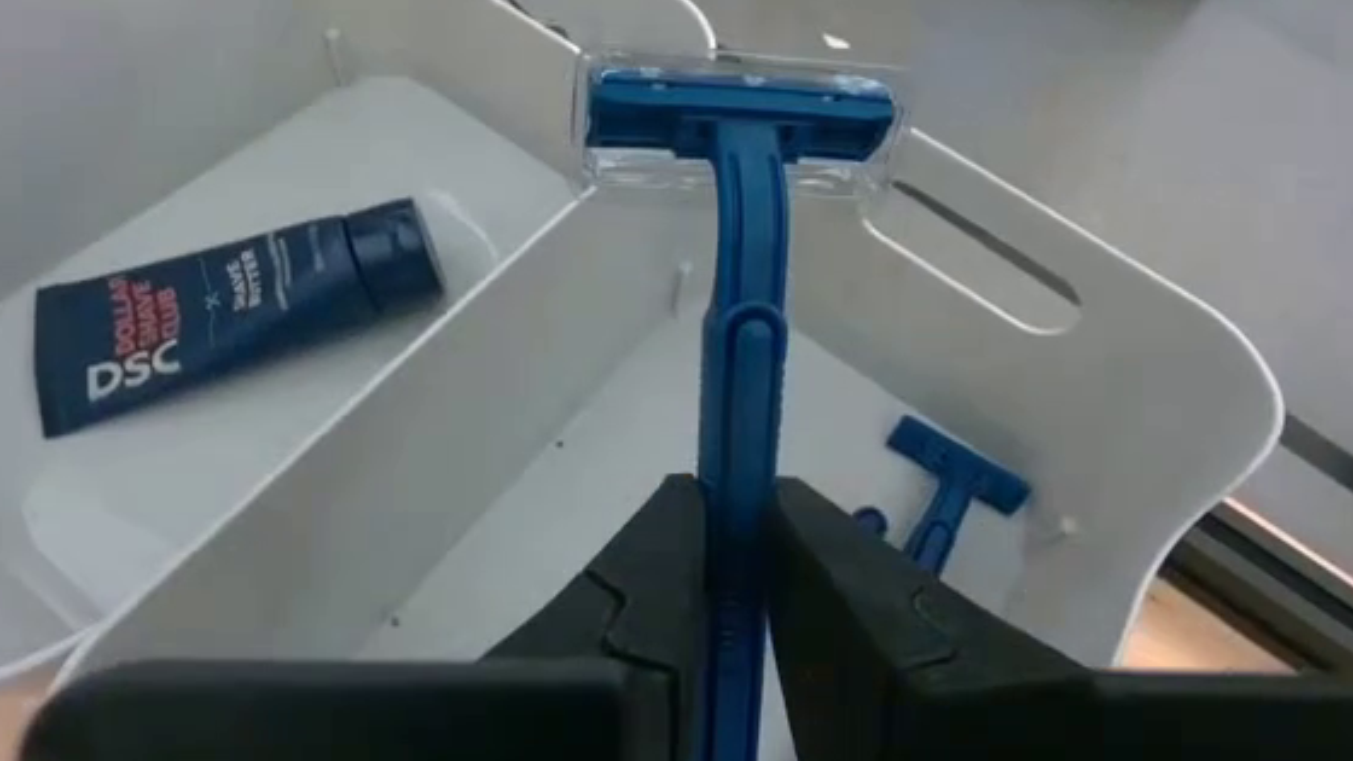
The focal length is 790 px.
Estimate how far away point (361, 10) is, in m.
0.244
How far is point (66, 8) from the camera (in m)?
0.183
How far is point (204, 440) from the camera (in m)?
0.198
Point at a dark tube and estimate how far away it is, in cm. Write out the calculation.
Pixel: (233, 310)
Endpoints: (35, 368), (425, 238)
Apparent size = √((425 - 35)² + (368 - 238)²) = 411 px
Physical size ≈ 10.3 cm
Distance from the camera = focal length × physical size / apparent size = 790 × 10.3 / 411 = 19.8 cm
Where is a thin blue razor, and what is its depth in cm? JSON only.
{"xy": [728, 295], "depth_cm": 9.6}
